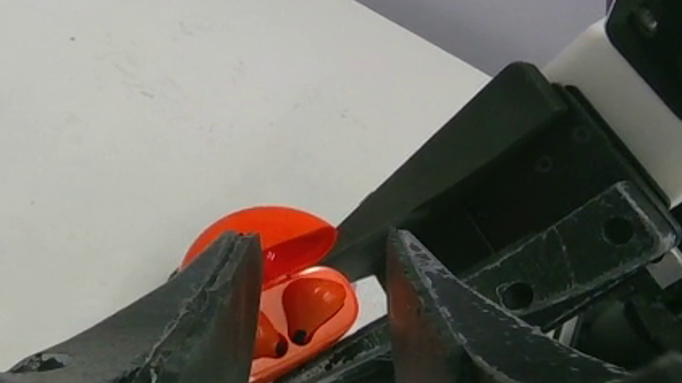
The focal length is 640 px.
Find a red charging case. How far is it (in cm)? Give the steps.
Location: (309, 303)
Edges: (239, 212), (318, 351)
Size in pixels = sqrt((318 - 239)^2 + (351 - 212)^2) = 160 px
Actual size ≈ 4.3 cm
Depth = focal length * actual size / size in pixels = 640 * 4.3 / 160 = 17.2 cm
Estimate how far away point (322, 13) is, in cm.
72.6
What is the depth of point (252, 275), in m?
0.141
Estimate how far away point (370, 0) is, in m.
0.793
